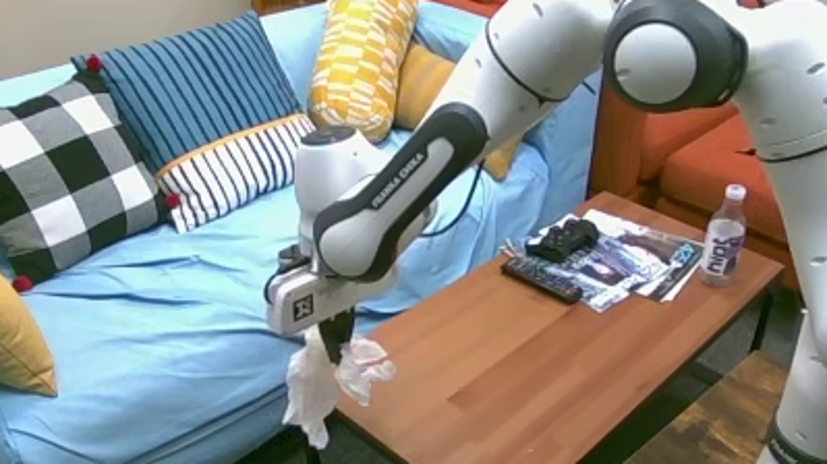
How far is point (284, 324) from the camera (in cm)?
106.1
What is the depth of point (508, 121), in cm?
84.5
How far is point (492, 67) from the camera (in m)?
0.826
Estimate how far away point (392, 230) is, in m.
0.896
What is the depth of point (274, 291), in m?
1.044
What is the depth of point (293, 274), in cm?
105.4
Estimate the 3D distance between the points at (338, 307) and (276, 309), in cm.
9.5
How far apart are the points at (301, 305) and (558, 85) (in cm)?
45.2
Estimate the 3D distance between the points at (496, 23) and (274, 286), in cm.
43.5
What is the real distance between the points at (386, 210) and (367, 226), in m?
0.030
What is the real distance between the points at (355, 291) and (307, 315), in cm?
7.9
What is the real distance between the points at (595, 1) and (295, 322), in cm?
55.3
